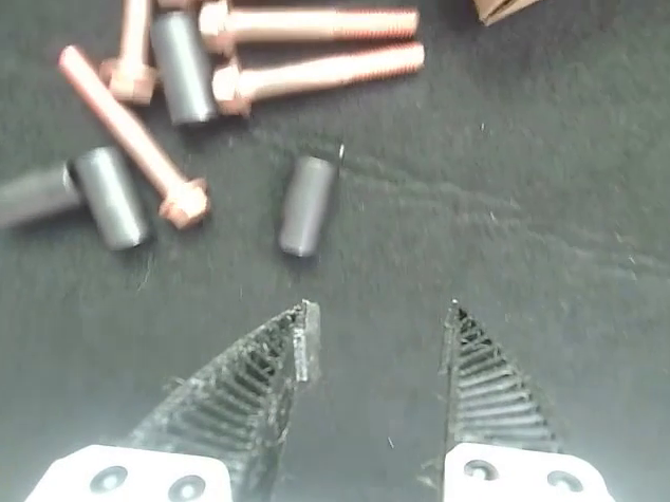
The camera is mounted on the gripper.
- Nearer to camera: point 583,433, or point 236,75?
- point 236,75
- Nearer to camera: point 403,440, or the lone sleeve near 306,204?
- the lone sleeve near 306,204
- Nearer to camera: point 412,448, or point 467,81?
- point 467,81
